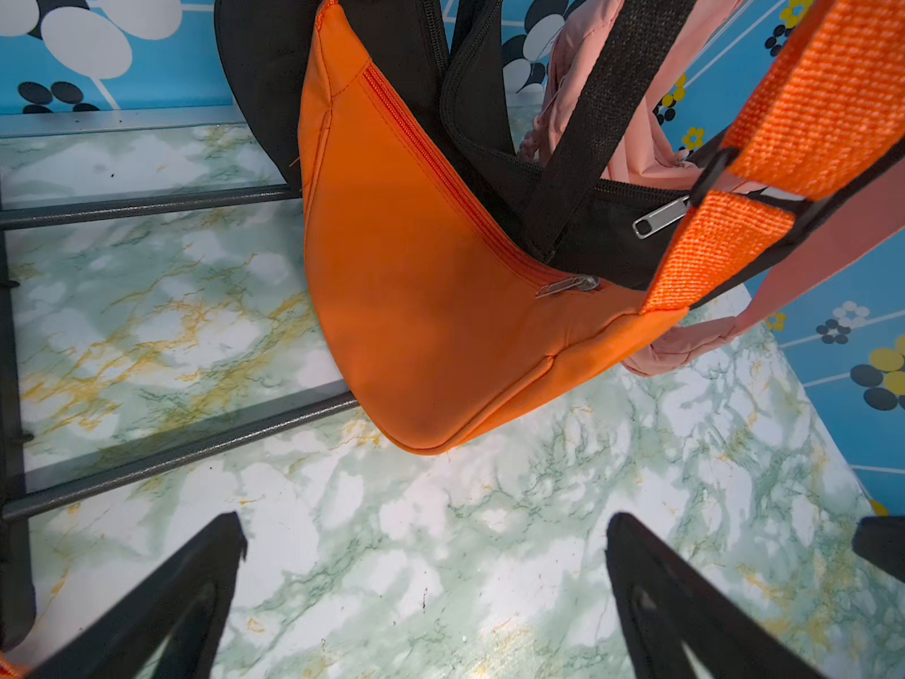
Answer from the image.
in-plane offset from the gripper's centerline to the orange strap @ (849,88): 93 mm right, then 93 mm up
the orange strap @ (849,88) depth from viewpoint: 82 mm
